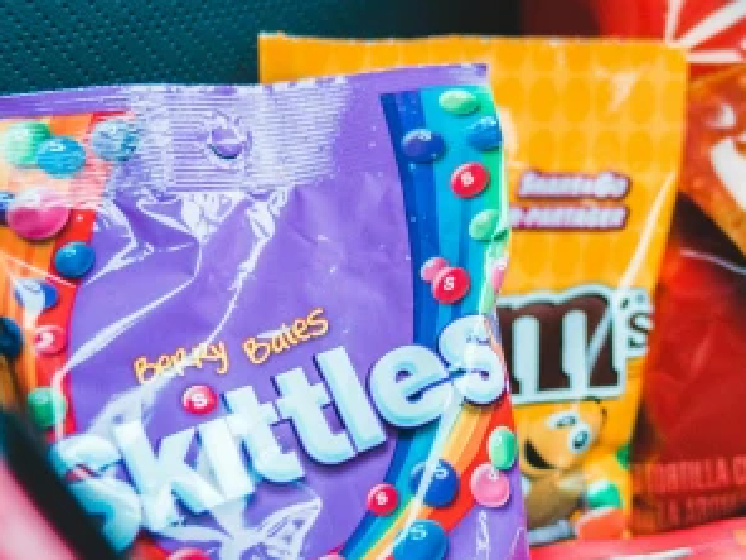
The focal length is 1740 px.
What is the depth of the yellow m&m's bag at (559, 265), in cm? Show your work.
Opposite edges: (533, 38), (533, 543)
Real span ≈ 23.1 cm
Span in pixels = 543 − 38 = 505 px
Depth = focal length × real span / span in pixels = 1740 × 23.1 / 505 = 79.6 cm
